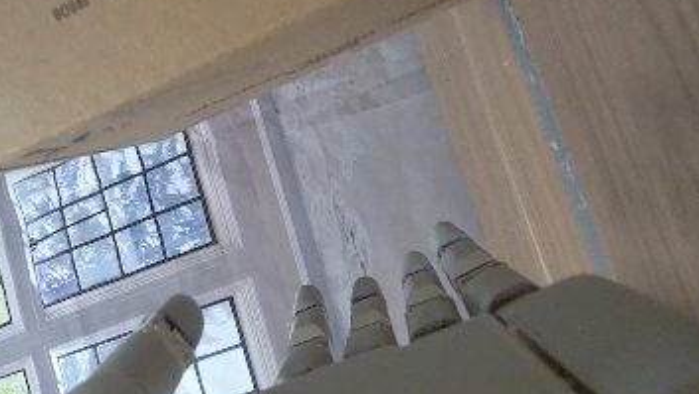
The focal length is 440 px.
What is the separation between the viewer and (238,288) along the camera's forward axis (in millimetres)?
521

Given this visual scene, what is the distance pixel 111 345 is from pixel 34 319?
134 millimetres

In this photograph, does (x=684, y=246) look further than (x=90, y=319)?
No

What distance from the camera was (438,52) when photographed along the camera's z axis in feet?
1.51

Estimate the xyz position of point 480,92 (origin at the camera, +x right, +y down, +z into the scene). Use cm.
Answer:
(10.1, -7.5, 37.4)

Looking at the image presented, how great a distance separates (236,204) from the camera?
1.750ft

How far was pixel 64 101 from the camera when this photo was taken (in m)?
0.11

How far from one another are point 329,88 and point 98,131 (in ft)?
1.43

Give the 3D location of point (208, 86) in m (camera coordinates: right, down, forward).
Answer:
(-0.042, -0.030, 0.129)

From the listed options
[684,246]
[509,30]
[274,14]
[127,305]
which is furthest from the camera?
[127,305]

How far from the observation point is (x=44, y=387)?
548mm

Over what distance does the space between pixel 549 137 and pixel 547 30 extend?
0.06 metres

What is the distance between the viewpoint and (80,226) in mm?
555

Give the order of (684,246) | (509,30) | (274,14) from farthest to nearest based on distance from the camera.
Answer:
(509,30) > (684,246) > (274,14)

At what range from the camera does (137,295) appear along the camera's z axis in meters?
0.53

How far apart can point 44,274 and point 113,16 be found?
0.60m

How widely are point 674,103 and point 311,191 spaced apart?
0.40 meters

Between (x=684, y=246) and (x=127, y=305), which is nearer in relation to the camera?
(x=684, y=246)

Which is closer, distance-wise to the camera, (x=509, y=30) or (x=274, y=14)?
(x=274, y=14)

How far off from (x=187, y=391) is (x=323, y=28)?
50.9cm

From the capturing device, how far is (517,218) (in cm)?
38.0

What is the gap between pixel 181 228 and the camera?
1.757 feet

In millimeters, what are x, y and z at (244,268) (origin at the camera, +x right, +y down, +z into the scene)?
(-130, 81, 524)
